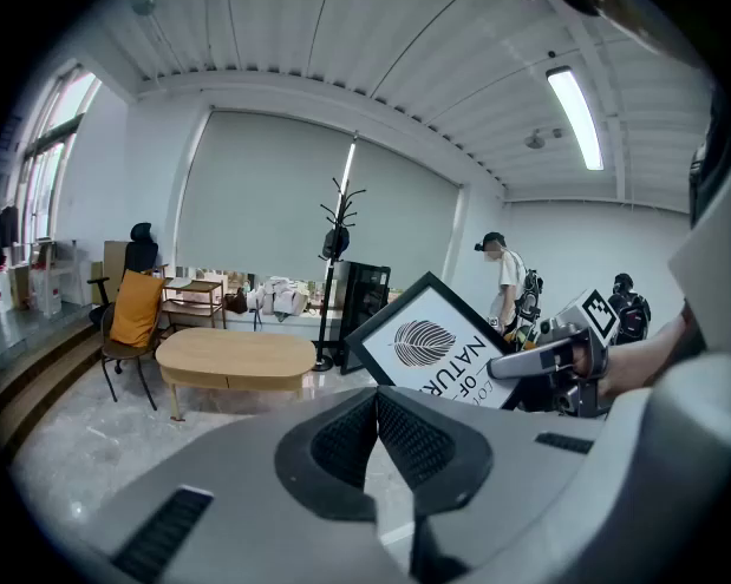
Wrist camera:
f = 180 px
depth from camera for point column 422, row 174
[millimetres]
2085
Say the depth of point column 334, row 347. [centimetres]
190.2
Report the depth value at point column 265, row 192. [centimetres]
160.3
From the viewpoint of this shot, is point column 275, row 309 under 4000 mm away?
yes
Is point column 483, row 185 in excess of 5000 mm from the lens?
no
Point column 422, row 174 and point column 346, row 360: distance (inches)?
97.0
